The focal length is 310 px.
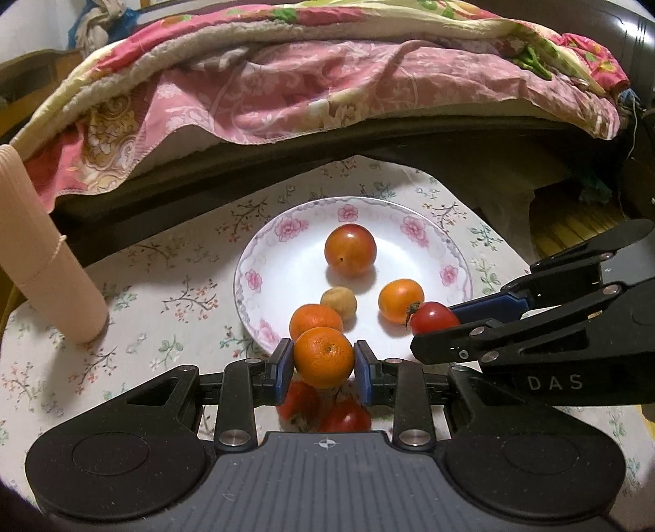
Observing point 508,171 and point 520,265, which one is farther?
point 508,171

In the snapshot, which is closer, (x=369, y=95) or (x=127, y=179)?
(x=127, y=179)

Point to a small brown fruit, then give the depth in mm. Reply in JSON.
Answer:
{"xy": [338, 302], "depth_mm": 215}

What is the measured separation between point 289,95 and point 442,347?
0.257 m

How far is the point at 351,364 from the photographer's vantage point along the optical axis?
144mm

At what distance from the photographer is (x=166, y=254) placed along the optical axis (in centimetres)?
28.5

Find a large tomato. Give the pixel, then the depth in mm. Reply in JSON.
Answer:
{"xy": [350, 249], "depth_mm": 234}

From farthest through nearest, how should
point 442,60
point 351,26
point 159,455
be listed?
point 442,60 → point 351,26 → point 159,455

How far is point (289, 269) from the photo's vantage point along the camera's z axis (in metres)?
0.260

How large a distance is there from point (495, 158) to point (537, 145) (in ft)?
0.519

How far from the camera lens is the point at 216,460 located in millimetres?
53

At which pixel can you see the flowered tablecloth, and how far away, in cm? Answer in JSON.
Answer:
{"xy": [172, 303], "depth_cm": 25.0}

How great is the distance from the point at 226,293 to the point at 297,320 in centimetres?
9.4

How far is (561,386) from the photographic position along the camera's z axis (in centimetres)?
6.7

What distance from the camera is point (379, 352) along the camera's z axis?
211mm

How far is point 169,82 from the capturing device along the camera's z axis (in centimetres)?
20.5

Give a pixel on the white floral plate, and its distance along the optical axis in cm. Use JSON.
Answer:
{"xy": [262, 249], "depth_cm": 25.3}

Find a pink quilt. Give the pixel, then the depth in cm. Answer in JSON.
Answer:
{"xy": [327, 77], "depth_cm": 26.5}

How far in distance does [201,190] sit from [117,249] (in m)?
0.111

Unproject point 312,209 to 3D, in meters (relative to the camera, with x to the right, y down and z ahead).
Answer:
(-0.013, -0.062, 0.281)

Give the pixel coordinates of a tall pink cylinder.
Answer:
[44, 266]

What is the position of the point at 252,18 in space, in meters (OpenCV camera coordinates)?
(-0.072, -0.251, 0.214)

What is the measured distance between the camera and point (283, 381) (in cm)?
11.3
